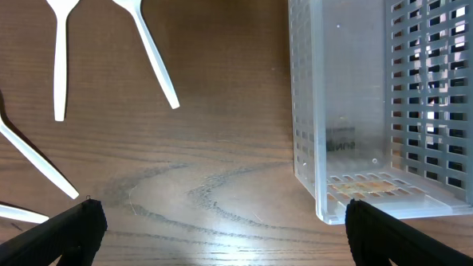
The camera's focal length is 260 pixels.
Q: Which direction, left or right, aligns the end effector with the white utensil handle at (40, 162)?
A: Left.
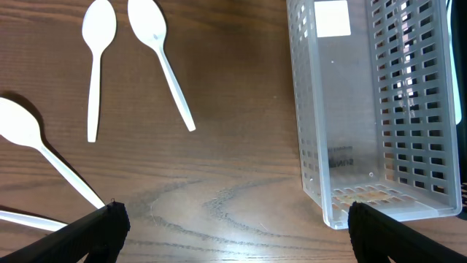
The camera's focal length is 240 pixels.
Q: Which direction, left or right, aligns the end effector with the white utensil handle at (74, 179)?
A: Left.
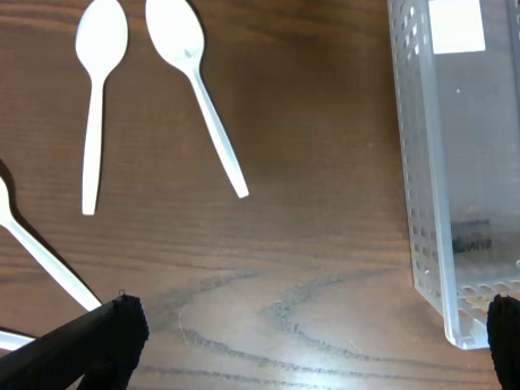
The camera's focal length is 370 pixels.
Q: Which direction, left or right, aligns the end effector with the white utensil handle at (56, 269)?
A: Left.
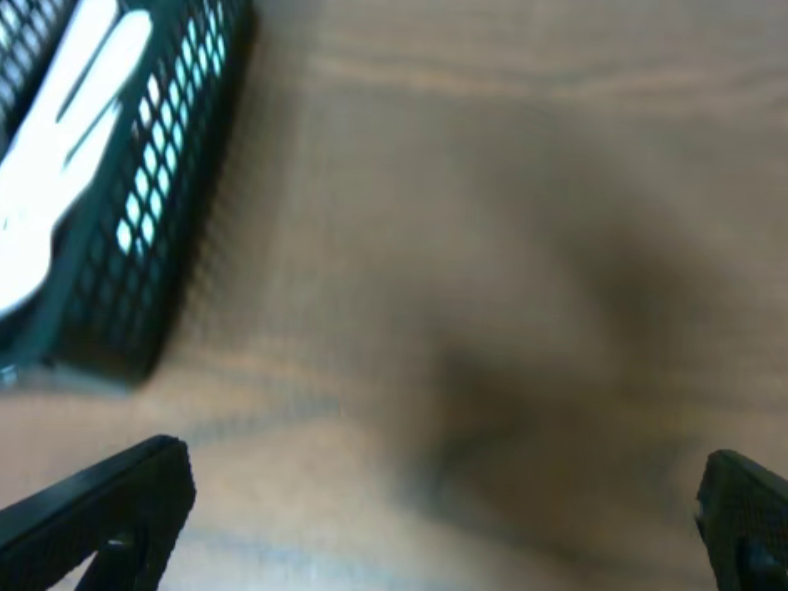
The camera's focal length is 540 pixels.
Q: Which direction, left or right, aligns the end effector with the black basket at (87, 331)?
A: Left.
